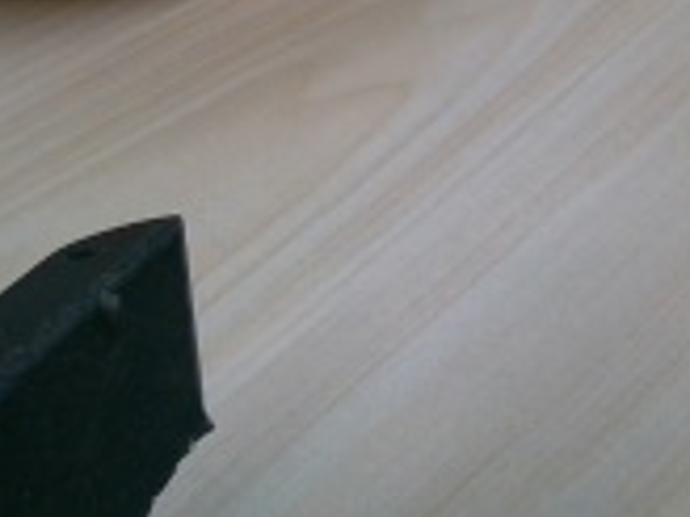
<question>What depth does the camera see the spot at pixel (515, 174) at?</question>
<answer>about 0.180 meters</answer>
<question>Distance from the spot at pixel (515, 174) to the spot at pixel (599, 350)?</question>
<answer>about 0.044 meters</answer>
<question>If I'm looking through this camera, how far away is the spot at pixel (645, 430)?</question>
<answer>about 0.142 meters</answer>
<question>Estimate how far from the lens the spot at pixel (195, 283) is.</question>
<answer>about 0.172 meters</answer>
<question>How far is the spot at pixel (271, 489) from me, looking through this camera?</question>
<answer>about 0.147 meters</answer>
